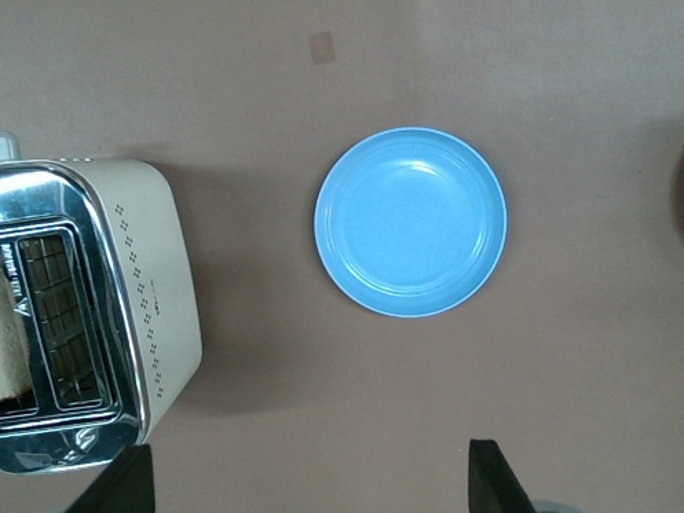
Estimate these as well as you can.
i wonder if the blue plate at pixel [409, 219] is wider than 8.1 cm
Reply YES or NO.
YES
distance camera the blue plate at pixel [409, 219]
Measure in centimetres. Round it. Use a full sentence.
The camera depth at the blue plate at pixel [409, 219] is 57 cm.
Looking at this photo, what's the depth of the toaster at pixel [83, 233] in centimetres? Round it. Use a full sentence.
In this image, the depth of the toaster at pixel [83, 233] is roughly 39 cm.
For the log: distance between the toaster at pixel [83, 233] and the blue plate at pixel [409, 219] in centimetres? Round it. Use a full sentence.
The distance of the toaster at pixel [83, 233] from the blue plate at pixel [409, 219] is about 31 cm.
